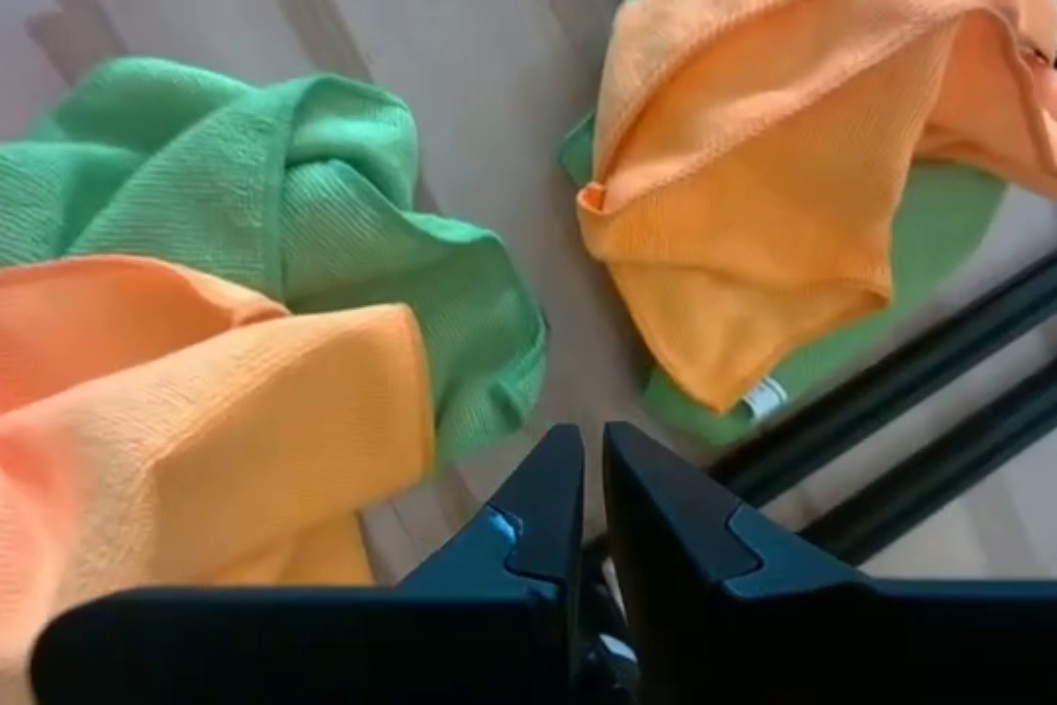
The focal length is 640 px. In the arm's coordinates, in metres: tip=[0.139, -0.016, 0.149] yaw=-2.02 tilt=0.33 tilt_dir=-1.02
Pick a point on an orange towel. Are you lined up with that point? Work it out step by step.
Orange towel: pixel (780, 98)
Going straight down, the gripper lands at: (503, 364)
Error right in the picture: about 0.088 m
Error up in the picture: about 0.094 m
Picture right, in the arm's axes = (cos(yaw), sin(yaw)) = (cos(-2.02), sin(-2.02)) = (-0.434, -0.901)
Picture up, in the arm's axes = (-sin(yaw), cos(yaw)) = (0.901, -0.434)
Move = error right * picture right + error up * picture up = 0.088 * (-0.434, -0.901) + 0.094 * (0.901, -0.434) = (0.047, -0.120) m
New position = tip + move = (0.139, -0.016) + (0.047, -0.120) = (0.186, -0.136) m
Length of the move = sqrt(0.047^2 + (-0.120)^2) = 0.129 m
Lined up (within 0.02 m)? 0.129 >= 0.02, so no
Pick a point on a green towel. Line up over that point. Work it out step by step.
Green towel: pixel (206, 173)
Going straight down, the gripper lands at: (503, 364)
Error right in the picture: about -0.099 m
Error up in the picture: about 0.067 m
Picture right, in the arm's axes = (cos(yaw), sin(yaw)) = (cos(-2.02), sin(-2.02)) = (-0.434, -0.901)
Picture up, in the arm's axes = (-sin(yaw), cos(yaw)) = (0.901, -0.434)
Move = error right * picture right + error up * picture up = -0.099 * (-0.434, -0.901) + 0.067 * (0.901, -0.434) = (0.103, 0.060) m
New position = tip + move = (0.139, -0.016) + (0.103, 0.060) = (0.242, 0.044) m
Length of the move = sqrt(0.103^2 + 0.060^2) = 0.119 m
Already lined up (within 0.02 m)? 0.119 >= 0.02, so no
